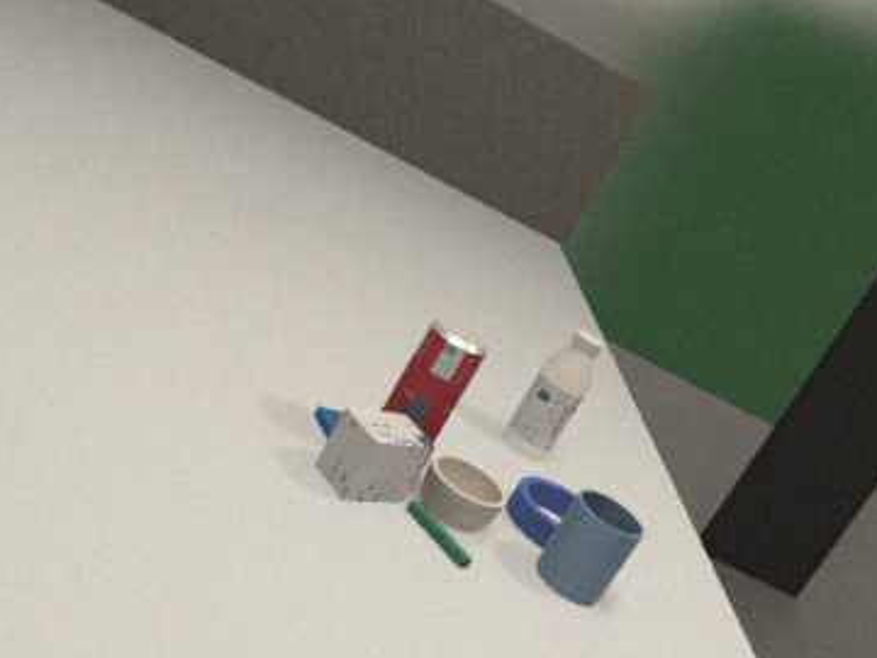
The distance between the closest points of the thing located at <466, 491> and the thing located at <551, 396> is 17.0 cm.
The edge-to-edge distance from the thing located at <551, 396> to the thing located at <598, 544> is 18.6 cm.
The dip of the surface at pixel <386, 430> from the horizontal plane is 1 deg.
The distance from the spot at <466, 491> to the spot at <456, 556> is 11.1 cm.
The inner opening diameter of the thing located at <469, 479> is 6.2 cm.
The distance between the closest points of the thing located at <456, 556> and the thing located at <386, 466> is 0.7 cm.
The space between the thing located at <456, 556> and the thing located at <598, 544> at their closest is 8.2 cm.
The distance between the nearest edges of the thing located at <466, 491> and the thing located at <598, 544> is 4.6 cm.
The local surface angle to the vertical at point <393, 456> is 2 deg.
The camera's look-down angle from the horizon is 17 deg.
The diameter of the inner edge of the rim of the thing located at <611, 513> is 5.6 cm.
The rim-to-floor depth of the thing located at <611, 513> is 6.6 cm.
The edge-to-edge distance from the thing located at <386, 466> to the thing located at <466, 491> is 1.8 cm.
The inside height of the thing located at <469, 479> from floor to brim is 2.8 cm.
